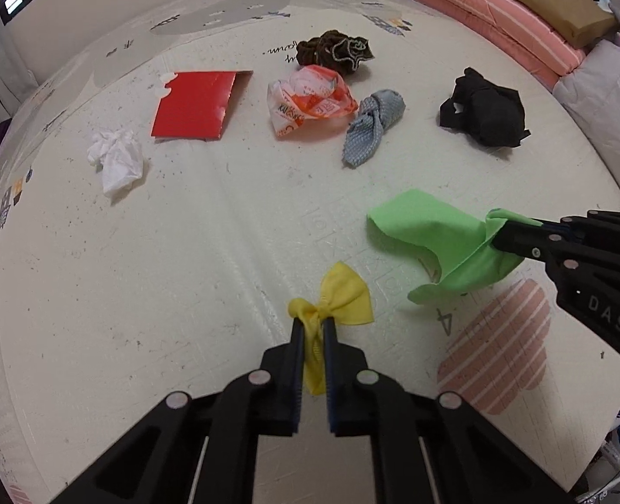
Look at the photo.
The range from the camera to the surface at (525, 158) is 26.5 cm.
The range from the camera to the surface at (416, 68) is 32.0 cm.
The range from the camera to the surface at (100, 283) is 20.0 cm.
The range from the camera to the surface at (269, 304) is 19.7 cm.
